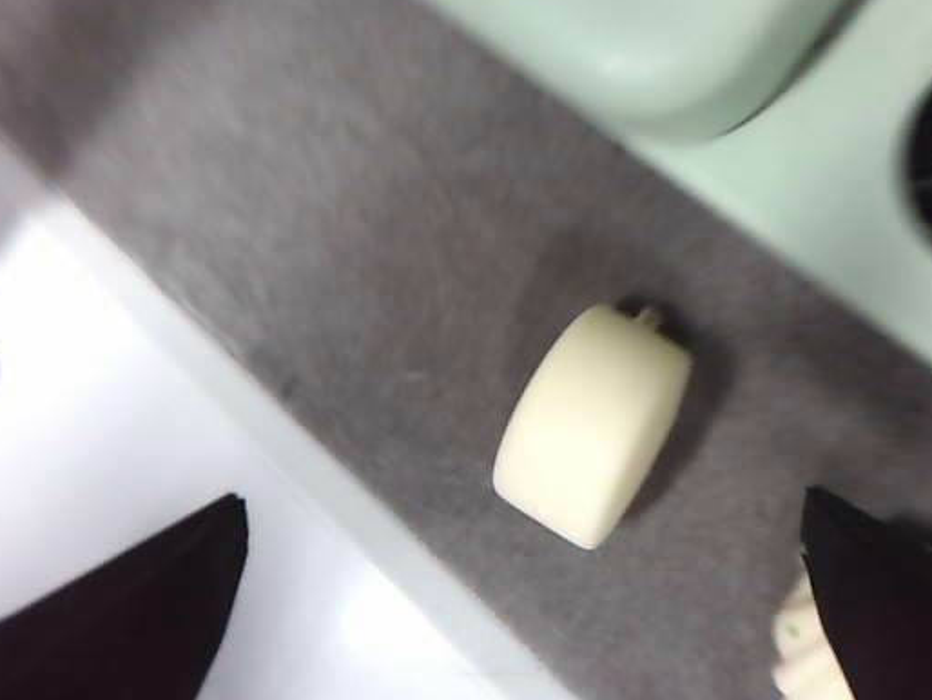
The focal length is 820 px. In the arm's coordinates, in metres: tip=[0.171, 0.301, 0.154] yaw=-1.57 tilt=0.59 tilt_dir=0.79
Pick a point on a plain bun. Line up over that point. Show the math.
Plain bun: at (592, 425)
Going straight down, the gripper lands at: (711, 441)
Gap right in the picture ≈ -0.023 m
Gap up in the picture ≈ 0.006 m
Picture right, in the arm's axes = (cos(yaw), sin(yaw)) = (cos(-1.57), sin(-1.57)) = (0.001, -1.000)
Picture up, in the arm's axes = (-sin(yaw), cos(yaw)) = (1.000, 0.001)
Move = gap right × picture right + gap up × picture up = -0.023 × (0.001, -1.000) + 0.006 × (1.000, 0.001) = (0.006, 0.023) m
Target = tip + move = (0.171, 0.301) + (0.006, 0.023) = (0.177, 0.324) m
Distance to move = √(0.006² + 0.023²) = 0.024 m
Lined up before the move (within 0.02 m)? 0.024 ≥ 0.02, so no
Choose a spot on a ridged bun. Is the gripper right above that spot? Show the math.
Ridged bun: at (818, 675)
Going straight down, the gripper lands at: (711, 441)
Gap right in the picture ≈ 0.030 m
Gap up in the picture ≈ -0.057 m
Picture right, in the arm's axes = (cos(yaw), sin(yaw)) = (cos(-1.57), sin(-1.57)) = (0.001, -1.000)
Picture up, in the arm's axes = (-sin(yaw), cos(yaw)) = (1.000, 0.001)
Move = gap right × picture right + gap up × picture up = 0.030 × (0.001, -1.000) + (-0.057) × (1.000, 0.001) = (-0.057, -0.030) m
Target = tip + move = (0.171, 0.301) + (-0.057, -0.030) = (0.114, 0.271) m
Distance to move = √((-0.057)² + (-0.030)²) = 0.064 m
Lined up (within 0.02 m)? 0.064 ≥ 0.02, so no
